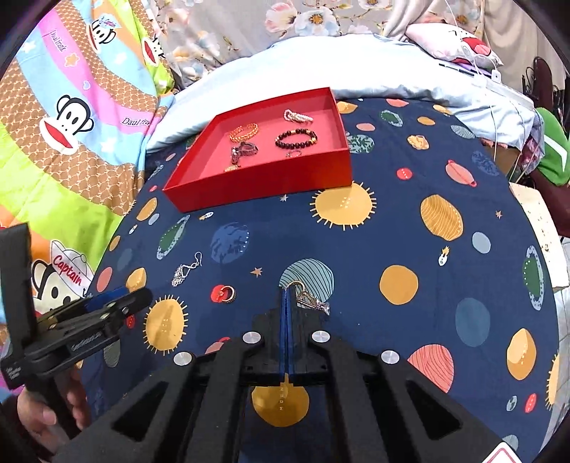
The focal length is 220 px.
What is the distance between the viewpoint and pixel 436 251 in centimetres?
16.8

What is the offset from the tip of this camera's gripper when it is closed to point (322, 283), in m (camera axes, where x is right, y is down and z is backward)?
(0.030, 0.001, -0.056)

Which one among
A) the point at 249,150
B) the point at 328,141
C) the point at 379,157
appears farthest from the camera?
the point at 249,150

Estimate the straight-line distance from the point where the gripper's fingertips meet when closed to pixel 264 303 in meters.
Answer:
0.067

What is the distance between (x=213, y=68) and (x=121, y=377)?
1386 millimetres

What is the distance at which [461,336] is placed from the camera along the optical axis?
4.77 inches

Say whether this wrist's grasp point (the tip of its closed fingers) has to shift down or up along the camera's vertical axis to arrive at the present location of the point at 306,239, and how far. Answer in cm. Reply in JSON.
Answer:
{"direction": "up", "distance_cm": 3.7}

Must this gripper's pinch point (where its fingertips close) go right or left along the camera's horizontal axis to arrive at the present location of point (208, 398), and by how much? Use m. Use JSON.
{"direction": "left", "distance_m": 0.023}

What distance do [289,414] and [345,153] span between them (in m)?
0.235

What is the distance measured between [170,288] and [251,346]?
0.651 ft

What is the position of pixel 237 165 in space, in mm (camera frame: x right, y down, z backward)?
(-77, -118, -329)

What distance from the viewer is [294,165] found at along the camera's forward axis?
22.0 cm

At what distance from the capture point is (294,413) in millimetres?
128

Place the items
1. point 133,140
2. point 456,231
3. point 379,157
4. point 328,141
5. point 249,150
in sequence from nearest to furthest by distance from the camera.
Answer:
point 456,231
point 379,157
point 328,141
point 249,150
point 133,140

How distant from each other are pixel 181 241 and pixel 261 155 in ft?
0.584

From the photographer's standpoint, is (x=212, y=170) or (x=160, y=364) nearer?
(x=160, y=364)

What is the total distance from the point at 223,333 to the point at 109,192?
478 millimetres

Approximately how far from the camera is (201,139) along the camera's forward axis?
34.9 cm

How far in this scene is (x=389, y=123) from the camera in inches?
11.77

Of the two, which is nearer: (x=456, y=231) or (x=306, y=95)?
(x=456, y=231)

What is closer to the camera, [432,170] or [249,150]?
[432,170]

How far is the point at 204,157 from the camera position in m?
0.356

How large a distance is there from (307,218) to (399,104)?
12.90 inches

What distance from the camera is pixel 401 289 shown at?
0.161 meters

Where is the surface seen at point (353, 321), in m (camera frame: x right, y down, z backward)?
(0.052, 0.064, -0.160)

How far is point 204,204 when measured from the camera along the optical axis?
27.8 cm

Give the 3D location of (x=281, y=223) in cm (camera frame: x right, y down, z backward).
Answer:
(-0.5, -1.8, -23.5)
